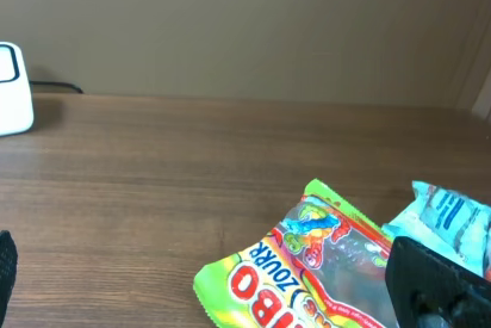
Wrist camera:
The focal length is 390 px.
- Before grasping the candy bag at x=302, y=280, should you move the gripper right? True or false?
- true
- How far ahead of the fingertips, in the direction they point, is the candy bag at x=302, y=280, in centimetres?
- 11.8 centimetres
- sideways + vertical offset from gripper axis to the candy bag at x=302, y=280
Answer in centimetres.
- right by 6.7 centimetres, down by 14.0 centimetres
